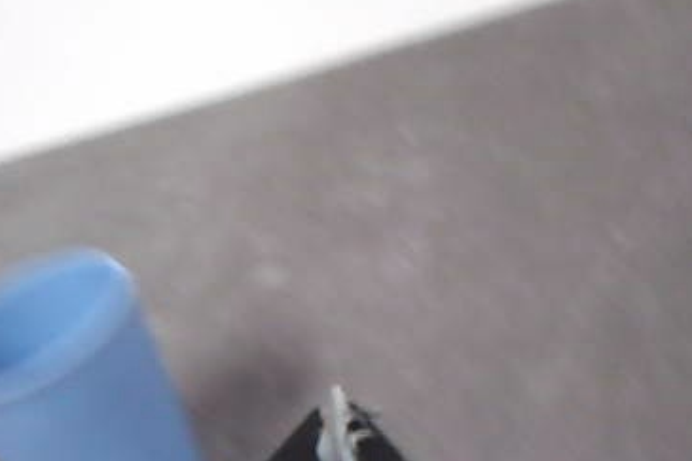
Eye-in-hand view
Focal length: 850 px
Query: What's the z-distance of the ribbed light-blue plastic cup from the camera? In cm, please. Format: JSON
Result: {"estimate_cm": 29.0}
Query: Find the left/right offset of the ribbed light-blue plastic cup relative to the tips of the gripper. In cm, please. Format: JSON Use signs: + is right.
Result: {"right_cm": -9.8}
